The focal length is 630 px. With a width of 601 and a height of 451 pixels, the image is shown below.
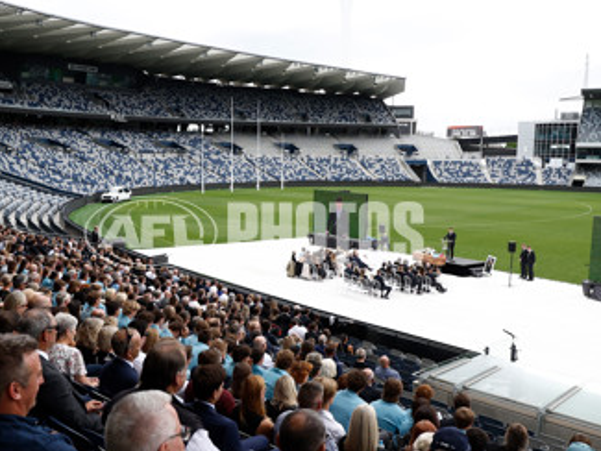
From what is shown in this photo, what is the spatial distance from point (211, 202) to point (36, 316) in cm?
4467

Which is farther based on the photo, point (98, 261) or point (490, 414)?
point (98, 261)

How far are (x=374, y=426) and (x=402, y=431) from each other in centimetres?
174

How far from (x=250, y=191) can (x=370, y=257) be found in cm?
3507

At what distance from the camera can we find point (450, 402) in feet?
36.8

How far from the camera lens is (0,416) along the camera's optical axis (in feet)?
8.99

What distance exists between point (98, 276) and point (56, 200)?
30.5m

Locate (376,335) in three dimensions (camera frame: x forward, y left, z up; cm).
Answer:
(1616, -189, -279)

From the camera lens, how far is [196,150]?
242 feet

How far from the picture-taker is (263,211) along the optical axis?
44.9m

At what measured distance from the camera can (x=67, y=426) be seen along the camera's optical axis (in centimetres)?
410

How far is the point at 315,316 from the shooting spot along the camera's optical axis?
16445 millimetres

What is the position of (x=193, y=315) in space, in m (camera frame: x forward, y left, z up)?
(12.09, 2.09, -1.73)

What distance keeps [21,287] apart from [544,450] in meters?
7.95

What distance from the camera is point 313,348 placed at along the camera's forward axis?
1078 cm

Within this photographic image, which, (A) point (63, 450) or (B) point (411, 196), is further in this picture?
(B) point (411, 196)

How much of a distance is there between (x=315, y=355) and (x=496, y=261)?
70.1 feet

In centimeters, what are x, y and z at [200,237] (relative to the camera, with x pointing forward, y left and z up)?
(3246, 521, -62)

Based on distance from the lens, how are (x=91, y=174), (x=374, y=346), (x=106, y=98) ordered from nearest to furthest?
(x=374, y=346), (x=91, y=174), (x=106, y=98)

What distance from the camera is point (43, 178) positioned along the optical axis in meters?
48.4

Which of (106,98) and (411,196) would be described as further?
(106,98)

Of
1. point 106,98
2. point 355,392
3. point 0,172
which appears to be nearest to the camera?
point 355,392

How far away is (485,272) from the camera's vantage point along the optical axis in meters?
25.1
